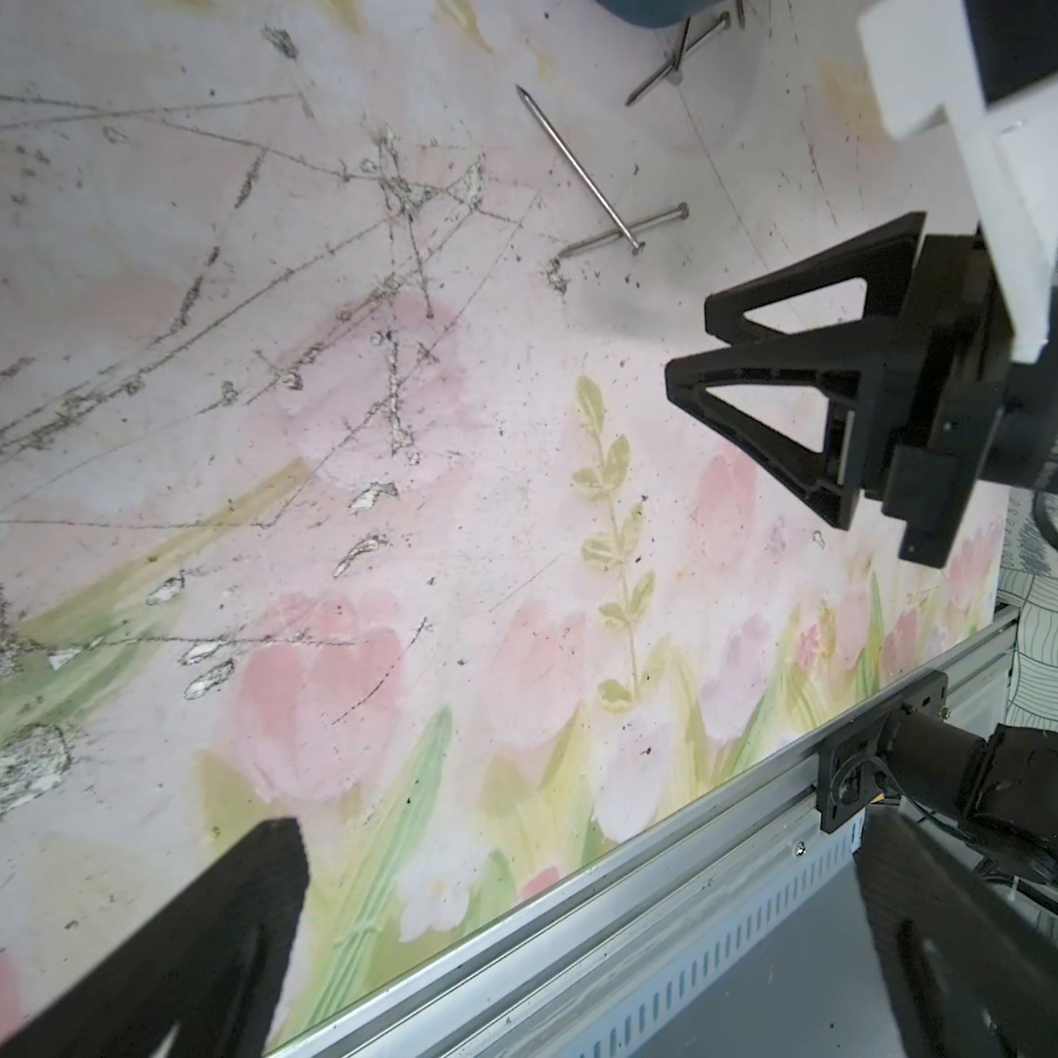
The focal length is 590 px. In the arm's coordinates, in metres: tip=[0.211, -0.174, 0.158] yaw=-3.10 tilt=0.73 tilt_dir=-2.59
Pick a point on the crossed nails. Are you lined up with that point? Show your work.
Crossed nails: at (599, 196)
Spot straight below the gripper: (329, 624)
Gap right in the image ≈ 0.113 m
Gap up in the image ≈ 0.152 m
Image right, in the arm's axes = (cos(yaw), sin(yaw)) = (cos(-3.10), sin(-3.10)) = (-0.999, -0.042)
Image up, in the arm's axes = (-sin(yaw), cos(yaw)) = (0.042, -0.999)
Move = gap right × image right + gap up × image up = 0.113 × (-0.999, -0.042) + 0.152 × (0.042, -0.999) = (-0.107, -0.157) m
Target = tip + move = (0.211, -0.174) + (-0.107, -0.157) = (0.104, -0.331) m
Distance to move = √((-0.107)² + (-0.157)²) = 0.190 m
Lined up (within 0.02 m)? 0.190 ≥ 0.02, so no
